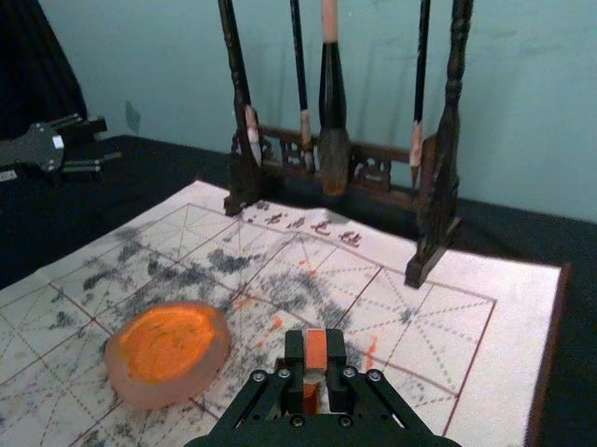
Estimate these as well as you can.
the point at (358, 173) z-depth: 0.37 m
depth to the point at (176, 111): 0.71 m
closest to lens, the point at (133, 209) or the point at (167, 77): the point at (133, 209)
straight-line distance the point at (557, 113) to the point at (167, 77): 0.62 m
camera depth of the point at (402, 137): 0.46 m
